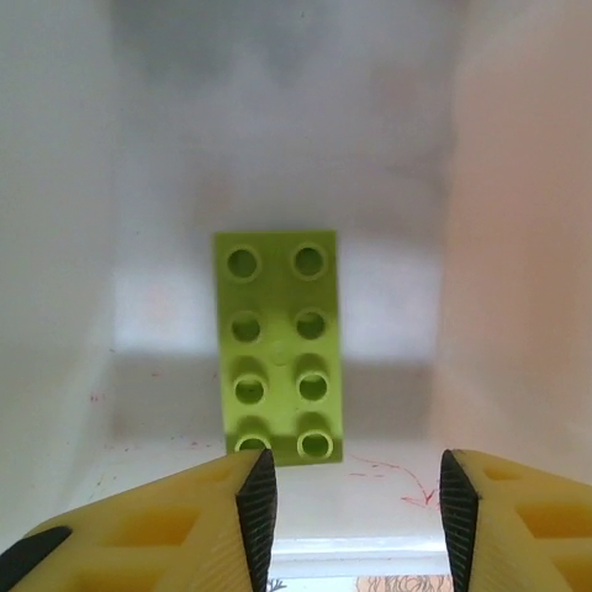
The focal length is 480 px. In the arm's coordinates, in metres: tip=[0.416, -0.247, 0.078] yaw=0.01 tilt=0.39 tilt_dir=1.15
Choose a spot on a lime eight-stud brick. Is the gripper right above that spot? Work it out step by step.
Lime eight-stud brick: pixel (278, 345)
Where the gripper would land: (335, 410)
Gap right in the picture ≈ -0.014 m
Gap up in the picture ≈ 0.019 m
Picture right, in the arm's axes = (cos(yaw), sin(yaw)) = (cos(0.01), sin(0.01)) = (1.000, 0.010)
Picture up, in the arm's axes = (-sin(yaw), cos(yaw)) = (-0.010, 1.000)
Move = gap right × picture right + gap up × picture up = -0.014 × (1.000, 0.010) + 0.019 × (-0.010, 1.000) = (-0.014, 0.019) m
New position = tip + move = (0.416, -0.247) + (-0.014, 0.019) = (0.402, -0.228) m
Distance to move = √((-0.014)² + 0.019²) = 0.024 m
Lined up (within 0.02 m)? 0.024 ≥ 0.02, so no
